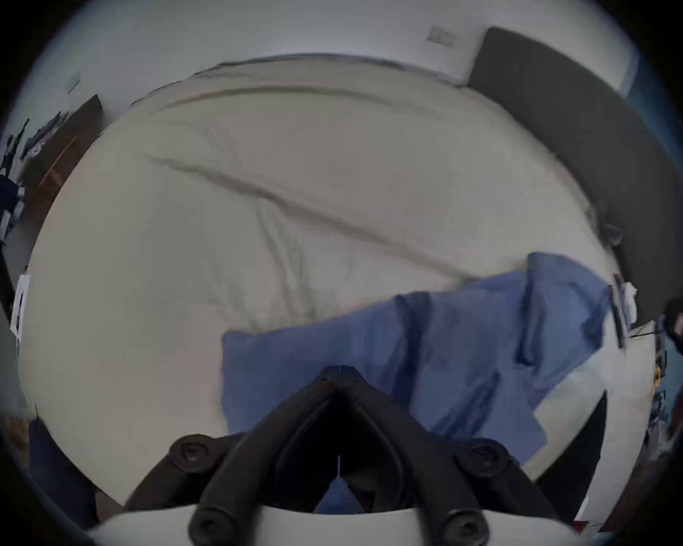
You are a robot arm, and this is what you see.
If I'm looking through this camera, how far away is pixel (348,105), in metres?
0.302 m
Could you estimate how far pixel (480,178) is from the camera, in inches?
9.8 in
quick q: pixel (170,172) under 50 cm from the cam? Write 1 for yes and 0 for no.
1
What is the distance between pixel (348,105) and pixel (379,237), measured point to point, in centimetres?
29.7 cm
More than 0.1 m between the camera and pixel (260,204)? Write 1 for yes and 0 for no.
1
